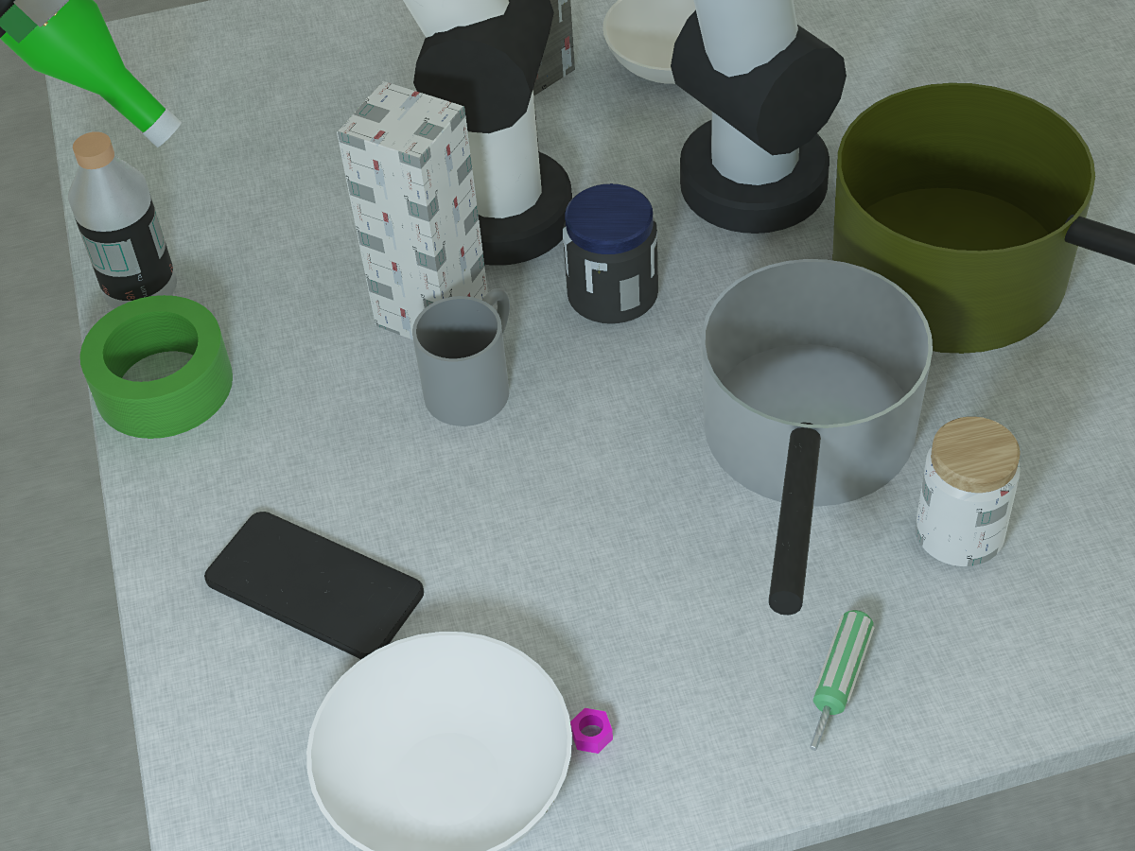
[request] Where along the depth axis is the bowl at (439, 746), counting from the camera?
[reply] ~1.2 m
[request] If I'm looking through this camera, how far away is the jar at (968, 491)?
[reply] ~1.2 m
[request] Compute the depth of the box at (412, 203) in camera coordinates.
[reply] ~1.3 m
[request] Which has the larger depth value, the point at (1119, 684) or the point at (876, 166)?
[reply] the point at (876, 166)
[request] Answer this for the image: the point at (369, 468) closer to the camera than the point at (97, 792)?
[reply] yes
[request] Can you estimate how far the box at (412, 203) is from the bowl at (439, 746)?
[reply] ~0.4 m
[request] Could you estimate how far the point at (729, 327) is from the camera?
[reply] ~1.4 m
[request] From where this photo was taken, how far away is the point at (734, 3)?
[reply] ~1.3 m
